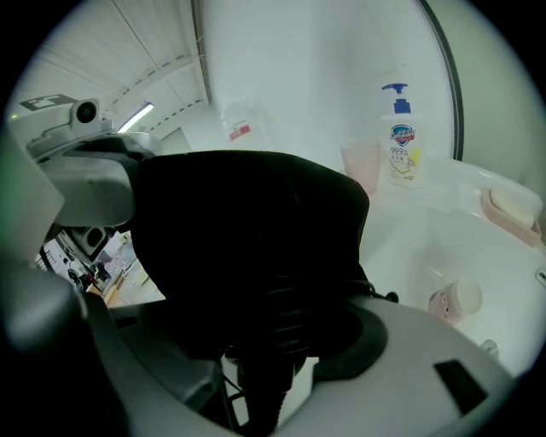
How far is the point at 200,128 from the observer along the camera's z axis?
286.4cm

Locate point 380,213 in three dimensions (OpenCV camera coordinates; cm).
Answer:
(18.4, -1.2, 18.5)

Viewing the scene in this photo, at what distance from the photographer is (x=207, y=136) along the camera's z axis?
302.7 cm

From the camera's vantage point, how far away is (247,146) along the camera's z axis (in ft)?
3.200

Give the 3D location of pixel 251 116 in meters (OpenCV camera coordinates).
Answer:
(-0.175, -0.832, 0.856)

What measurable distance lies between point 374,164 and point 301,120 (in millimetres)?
475

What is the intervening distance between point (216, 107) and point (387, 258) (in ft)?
13.628

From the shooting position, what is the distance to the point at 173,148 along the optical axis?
8.759 ft

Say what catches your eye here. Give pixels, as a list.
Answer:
- hair dryer (275, 375)

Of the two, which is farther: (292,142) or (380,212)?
(292,142)

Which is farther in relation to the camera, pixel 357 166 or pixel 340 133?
pixel 340 133

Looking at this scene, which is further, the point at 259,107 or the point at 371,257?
the point at 259,107

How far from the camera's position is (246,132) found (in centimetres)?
91.3

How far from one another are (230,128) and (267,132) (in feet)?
1.002

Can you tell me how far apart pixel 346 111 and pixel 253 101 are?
831mm

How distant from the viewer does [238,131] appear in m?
0.893

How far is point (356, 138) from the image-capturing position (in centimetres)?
32.4

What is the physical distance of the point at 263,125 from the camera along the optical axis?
870mm
